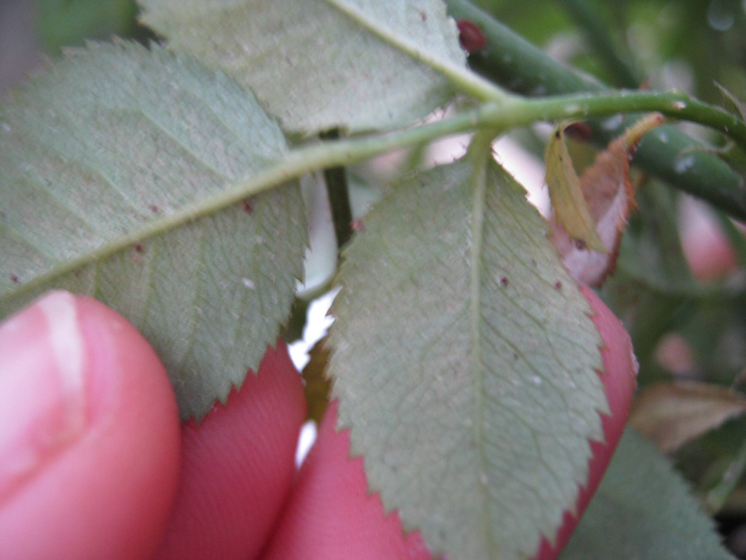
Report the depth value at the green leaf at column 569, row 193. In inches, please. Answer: 2.9 in
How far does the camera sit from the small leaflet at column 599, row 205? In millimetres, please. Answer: 81 mm
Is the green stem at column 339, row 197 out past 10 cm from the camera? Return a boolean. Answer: false
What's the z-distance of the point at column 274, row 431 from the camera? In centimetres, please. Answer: 8.8 cm
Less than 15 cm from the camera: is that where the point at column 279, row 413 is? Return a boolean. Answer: true
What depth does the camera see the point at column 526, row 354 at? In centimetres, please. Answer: 7.1 cm
